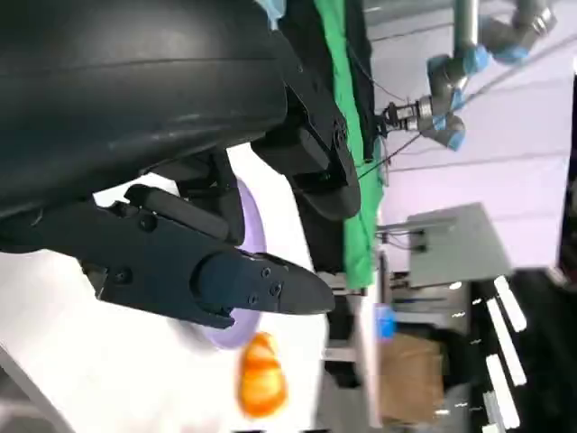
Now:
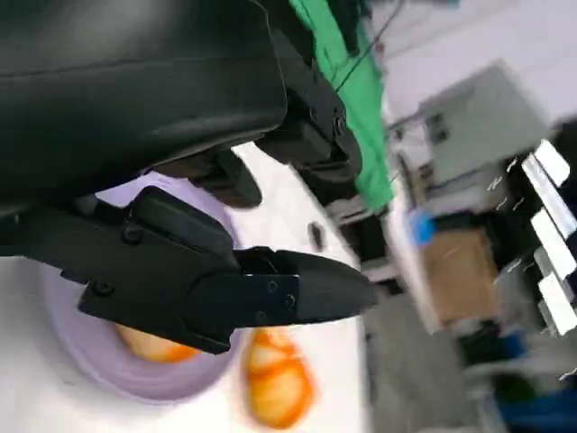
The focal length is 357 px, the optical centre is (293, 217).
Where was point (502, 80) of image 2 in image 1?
[480, 219]
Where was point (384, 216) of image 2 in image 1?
[359, 298]
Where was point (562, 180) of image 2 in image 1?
[520, 329]
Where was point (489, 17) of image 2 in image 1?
[480, 167]
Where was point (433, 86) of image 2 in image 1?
[423, 206]
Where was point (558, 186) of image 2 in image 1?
[516, 331]
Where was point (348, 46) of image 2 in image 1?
[365, 153]
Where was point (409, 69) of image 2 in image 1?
[407, 187]
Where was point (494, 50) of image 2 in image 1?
[479, 194]
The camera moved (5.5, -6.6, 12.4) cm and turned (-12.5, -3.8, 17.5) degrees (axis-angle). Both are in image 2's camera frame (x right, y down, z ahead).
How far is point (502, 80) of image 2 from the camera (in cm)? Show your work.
Same point in image 1: (480, 219)
Lens distortion: small
Without the rotation = (480, 219) rotated by (12.5, 3.8, -17.5) degrees = (498, 74)
Disparity in y = 74 - 80 = -6 px, too small to triangulate
Depth ≈ 124.6 cm
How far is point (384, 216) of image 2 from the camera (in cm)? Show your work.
Same point in image 1: (359, 298)
Lens distortion: small
Without the rotation = (359, 298) rotated by (12.5, 3.8, -17.5) degrees = (392, 194)
Disparity in y = 194 - 216 = -22 px
Pixels from centre = 194 - 217 = -23 px
Depth = (focal length · move down - pixels from centre · move ahead) / disparity = (357 · (-6.6) - (-23) · 12.4) / (-22) = (-2356.2 - (-285.2)) / (-22) = -2071 / (-22) = 94.1 cm
